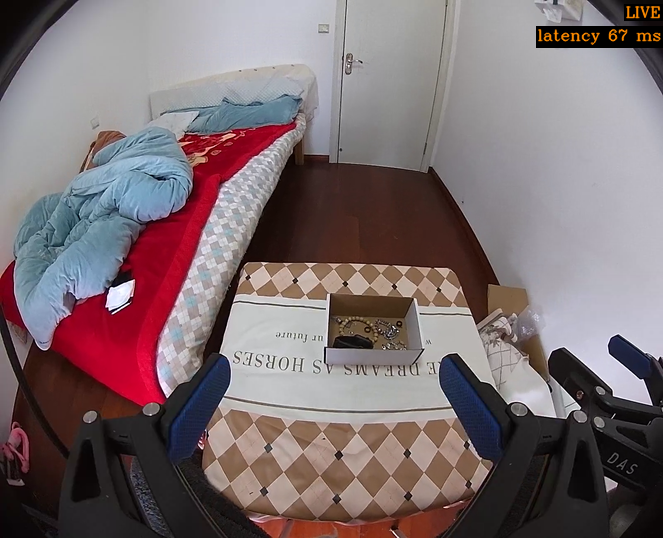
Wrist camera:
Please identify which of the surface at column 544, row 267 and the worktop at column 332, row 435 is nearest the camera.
the worktop at column 332, row 435
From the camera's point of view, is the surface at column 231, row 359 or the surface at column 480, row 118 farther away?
the surface at column 480, row 118
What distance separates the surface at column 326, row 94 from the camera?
about 1689mm
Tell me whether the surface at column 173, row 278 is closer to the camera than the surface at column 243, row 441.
no
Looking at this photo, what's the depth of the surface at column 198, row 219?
about 685mm
